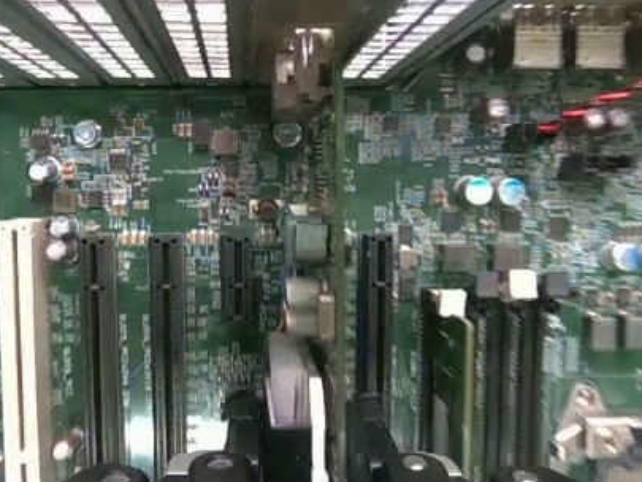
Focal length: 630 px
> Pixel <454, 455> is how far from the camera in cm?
Close to 17.7 cm.
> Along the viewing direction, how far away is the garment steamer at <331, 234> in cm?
No garment steamer in view, so I can't say.
